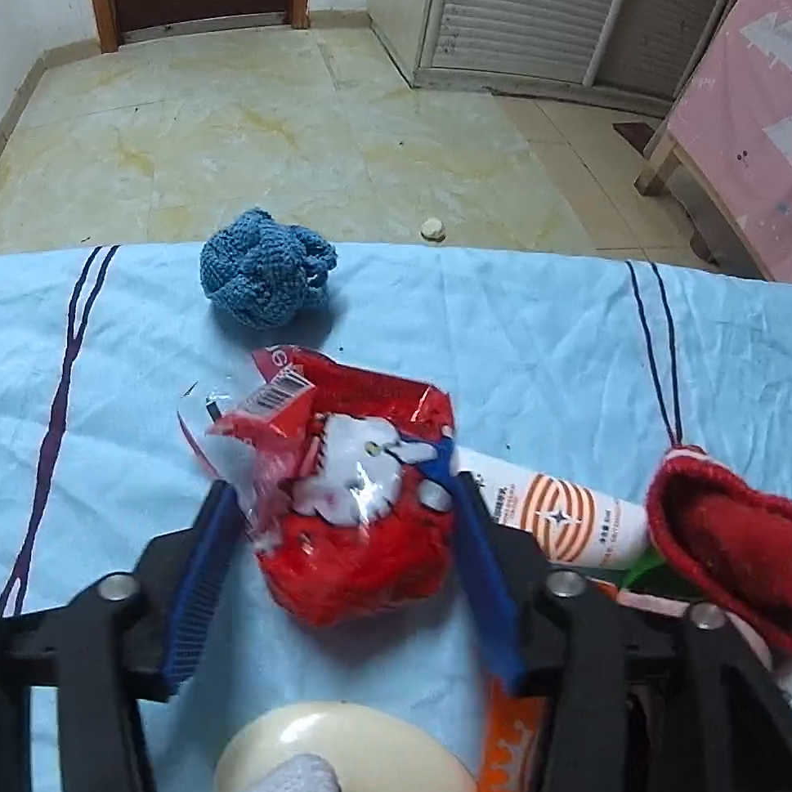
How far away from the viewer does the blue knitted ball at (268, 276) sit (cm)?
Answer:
13.9
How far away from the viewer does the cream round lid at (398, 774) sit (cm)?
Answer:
8.4
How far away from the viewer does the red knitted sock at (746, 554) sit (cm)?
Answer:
6.8
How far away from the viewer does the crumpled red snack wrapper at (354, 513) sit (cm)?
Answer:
10.4
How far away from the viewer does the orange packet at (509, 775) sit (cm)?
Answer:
8.9
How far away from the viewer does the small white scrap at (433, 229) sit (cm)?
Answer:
123.9
